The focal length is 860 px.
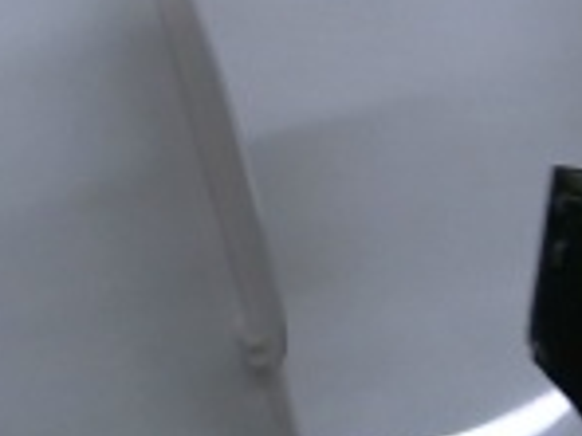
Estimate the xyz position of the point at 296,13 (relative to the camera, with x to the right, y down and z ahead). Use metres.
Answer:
(0.001, -0.058, 0.243)

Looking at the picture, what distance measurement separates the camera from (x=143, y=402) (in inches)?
9.61

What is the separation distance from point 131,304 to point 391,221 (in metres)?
0.078

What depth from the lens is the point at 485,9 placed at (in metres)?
0.249

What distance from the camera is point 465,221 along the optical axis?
25.3 centimetres

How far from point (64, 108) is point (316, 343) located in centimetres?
9.9

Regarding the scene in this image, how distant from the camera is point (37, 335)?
0.240 metres

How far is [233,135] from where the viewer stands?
0.793ft

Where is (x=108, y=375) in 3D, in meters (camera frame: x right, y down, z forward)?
(-0.053, 0.045, 0.243)

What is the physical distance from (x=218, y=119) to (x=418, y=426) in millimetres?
105

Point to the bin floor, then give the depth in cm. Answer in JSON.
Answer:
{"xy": [237, 304], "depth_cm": 24.7}

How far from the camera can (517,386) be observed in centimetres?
25.7

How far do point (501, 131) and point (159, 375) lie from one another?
120 millimetres

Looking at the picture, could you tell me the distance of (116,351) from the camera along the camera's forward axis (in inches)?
9.56

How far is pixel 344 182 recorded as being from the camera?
24.8 centimetres
